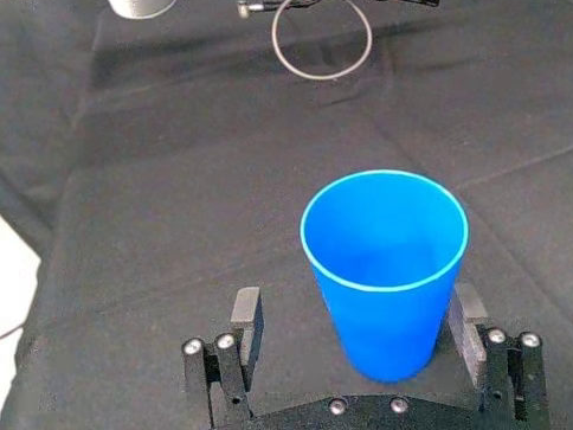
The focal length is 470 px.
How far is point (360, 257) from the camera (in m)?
0.227
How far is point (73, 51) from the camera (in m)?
0.818
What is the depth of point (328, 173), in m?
0.336
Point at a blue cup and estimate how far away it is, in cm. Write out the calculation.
Pixel: (384, 233)
Endpoints: (361, 173), (432, 351)
Size in the image = √((432 - 361)² + (351 - 173)²) = 192 px
True size ≈ 8.5 cm
Distance = focal length · true size / size in the image = 470 · 8.5 / 192 = 20.8 cm
